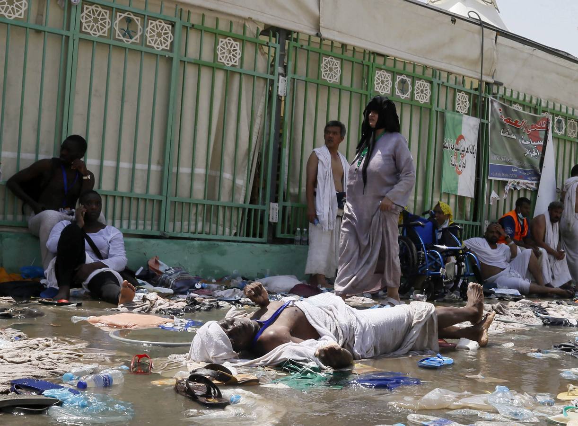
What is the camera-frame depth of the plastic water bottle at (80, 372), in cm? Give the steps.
Opposite edges: (62, 378), (98, 365)
Real size across the line of sight ≈ 18.1 cm
Apparent size = sqrt((98 - 62)^2 + (378 - 365)^2) = 38 px
Focal length ≈ 660 px
Depth = focal length * real size / apparent size = 660 * 18.1 / 38 = 314.4 cm
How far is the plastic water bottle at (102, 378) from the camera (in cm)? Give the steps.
Opposite edges: (76, 385), (123, 376)
Real size across the line of sight ≈ 21.7 cm
Apparent size = sqrt((123 - 76)^2 + (385 - 376)^2) = 48 px
Depth = focal length * real size / apparent size = 660 * 21.7 / 48 = 298.4 cm
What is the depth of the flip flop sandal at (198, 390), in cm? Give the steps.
Opposite edges: (178, 379), (229, 405)
Real size across the line of sight ≈ 25.0 cm
Apparent size = sqrt((229 - 178)^2 + (405 - 379)^2) = 57 px
Depth = focal length * real size / apparent size = 660 * 25.0 / 57 = 289.5 cm
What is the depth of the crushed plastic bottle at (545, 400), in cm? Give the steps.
Opposite edges: (533, 398), (554, 400)
Real size across the line of sight ≈ 10.2 cm
Apparent size = sqrt((554 - 533)^2 + (400 - 398)^2) = 21 px
Depth = focal length * real size / apparent size = 660 * 10.2 / 21 = 320.6 cm
